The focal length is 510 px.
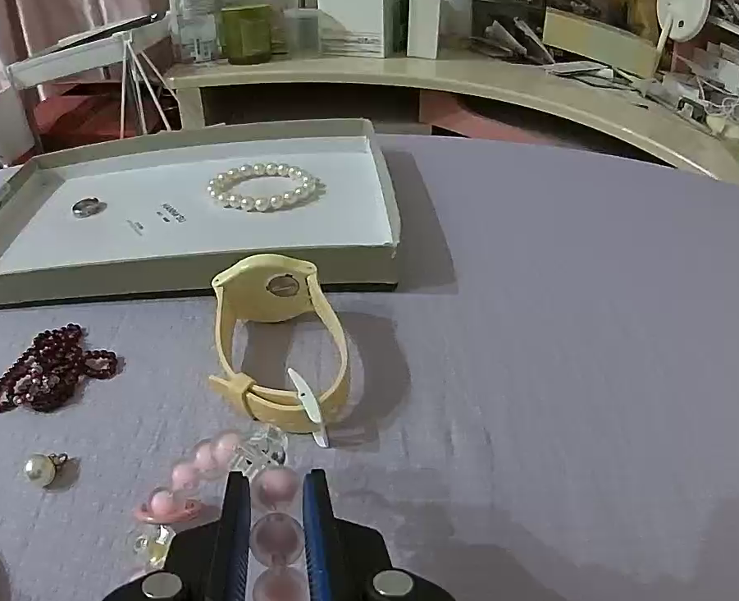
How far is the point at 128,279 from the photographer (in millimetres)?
239

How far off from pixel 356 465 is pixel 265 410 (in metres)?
0.04

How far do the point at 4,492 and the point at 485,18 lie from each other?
1016 millimetres

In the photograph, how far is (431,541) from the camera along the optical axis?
0.16 metres

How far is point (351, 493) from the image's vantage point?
0.17 metres

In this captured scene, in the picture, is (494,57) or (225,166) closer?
(225,166)

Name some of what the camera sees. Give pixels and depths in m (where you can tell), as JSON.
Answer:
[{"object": "pearl bracelet", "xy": [264, 189]}, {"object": "ring", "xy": [86, 207]}, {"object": "pink bead bracelet", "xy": [276, 542]}, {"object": "yellow watch", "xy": [283, 353], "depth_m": 0.223}]

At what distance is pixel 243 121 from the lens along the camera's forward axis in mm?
730

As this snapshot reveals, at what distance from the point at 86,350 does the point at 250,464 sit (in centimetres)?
13.7

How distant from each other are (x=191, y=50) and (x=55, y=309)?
610 millimetres

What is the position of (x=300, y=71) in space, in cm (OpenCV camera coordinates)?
(-8.7, -33.6, 68.2)

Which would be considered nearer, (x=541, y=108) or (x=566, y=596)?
(x=566, y=596)

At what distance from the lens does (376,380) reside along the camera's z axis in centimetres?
21.2

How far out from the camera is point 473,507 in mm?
167

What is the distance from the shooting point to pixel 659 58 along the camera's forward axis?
0.76 metres

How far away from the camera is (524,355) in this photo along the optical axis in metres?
0.23

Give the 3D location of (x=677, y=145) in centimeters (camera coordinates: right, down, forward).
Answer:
(41.3, -21.1, 55.6)
